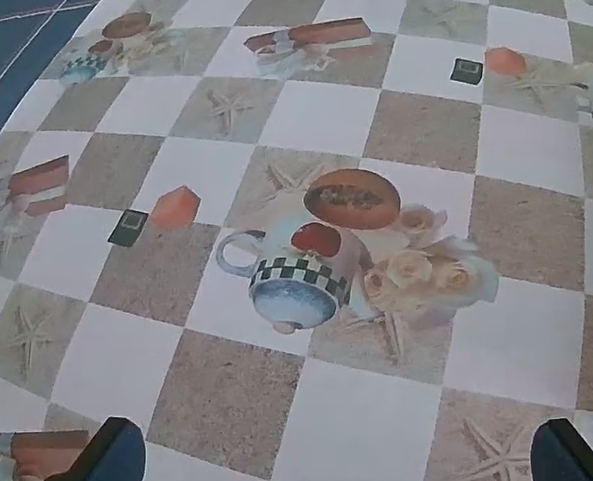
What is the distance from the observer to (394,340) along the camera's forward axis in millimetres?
226

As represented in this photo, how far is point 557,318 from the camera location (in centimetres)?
21.5

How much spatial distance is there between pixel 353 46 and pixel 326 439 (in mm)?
266

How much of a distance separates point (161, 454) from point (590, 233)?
0.823ft

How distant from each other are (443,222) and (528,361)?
8.6cm

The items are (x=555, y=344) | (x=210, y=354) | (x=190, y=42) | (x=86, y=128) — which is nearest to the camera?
(x=555, y=344)

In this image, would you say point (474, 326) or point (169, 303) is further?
point (169, 303)

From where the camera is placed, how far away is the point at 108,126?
1.113ft

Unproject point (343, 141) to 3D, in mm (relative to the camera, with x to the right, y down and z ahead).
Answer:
(28, -60, 293)

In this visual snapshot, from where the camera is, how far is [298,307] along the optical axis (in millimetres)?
243

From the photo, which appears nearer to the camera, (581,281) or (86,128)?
(581,281)

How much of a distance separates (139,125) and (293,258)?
163 mm

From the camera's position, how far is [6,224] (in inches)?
12.27

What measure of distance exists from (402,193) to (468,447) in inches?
5.45

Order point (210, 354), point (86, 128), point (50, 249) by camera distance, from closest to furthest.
point (210, 354) → point (50, 249) → point (86, 128)

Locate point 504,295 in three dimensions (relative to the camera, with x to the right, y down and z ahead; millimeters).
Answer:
(102, 26, 226)

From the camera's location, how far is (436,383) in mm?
211

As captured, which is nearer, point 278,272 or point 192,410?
point 192,410

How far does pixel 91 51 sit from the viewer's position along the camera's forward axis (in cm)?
40.1

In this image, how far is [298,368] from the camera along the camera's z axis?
22.7cm

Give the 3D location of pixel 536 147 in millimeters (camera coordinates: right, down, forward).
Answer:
(142, -59, 269)

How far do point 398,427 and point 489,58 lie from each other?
0.840ft

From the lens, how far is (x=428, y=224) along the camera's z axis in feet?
0.834
